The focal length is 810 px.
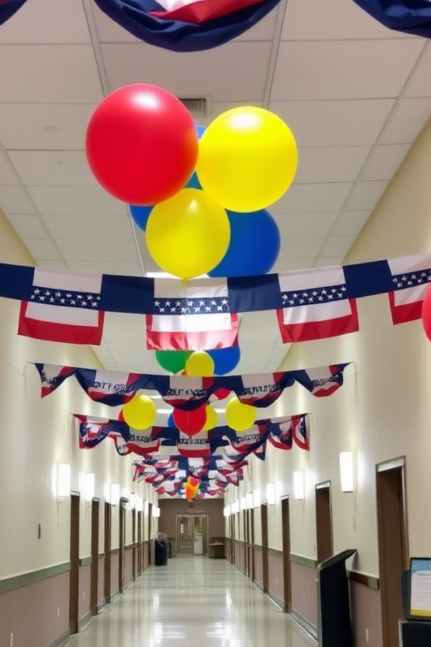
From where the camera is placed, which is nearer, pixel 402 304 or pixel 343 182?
pixel 402 304

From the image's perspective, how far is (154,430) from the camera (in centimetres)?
1137

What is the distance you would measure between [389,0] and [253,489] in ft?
60.5

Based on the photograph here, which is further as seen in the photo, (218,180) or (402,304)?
(402,304)

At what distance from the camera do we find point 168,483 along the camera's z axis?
27.2 meters

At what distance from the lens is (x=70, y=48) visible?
465 centimetres

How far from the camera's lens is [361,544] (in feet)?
25.9

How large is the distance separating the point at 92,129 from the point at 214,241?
73cm

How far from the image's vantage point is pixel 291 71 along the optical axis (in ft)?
16.3

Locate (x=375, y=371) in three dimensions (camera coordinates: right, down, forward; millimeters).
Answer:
(1439, 442, 7359)

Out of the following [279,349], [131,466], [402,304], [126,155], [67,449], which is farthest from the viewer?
[131,466]

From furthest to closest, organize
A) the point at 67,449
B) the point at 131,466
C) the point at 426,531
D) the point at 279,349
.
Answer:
the point at 131,466 → the point at 279,349 → the point at 67,449 → the point at 426,531

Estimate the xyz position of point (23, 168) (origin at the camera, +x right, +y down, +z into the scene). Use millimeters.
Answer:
(-1431, -1134, 6129)

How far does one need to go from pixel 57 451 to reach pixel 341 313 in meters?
5.64

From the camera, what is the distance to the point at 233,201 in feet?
11.1

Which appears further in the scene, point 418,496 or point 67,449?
point 67,449

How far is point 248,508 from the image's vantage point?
878 inches

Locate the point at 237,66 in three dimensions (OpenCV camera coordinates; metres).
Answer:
(0.12, -1.47, 4.91)

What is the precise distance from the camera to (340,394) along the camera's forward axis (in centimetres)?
902

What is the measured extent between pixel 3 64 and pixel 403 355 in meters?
3.55

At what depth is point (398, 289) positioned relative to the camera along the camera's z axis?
181 inches

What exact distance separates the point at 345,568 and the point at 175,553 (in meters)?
34.6

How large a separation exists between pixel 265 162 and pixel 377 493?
4.49m
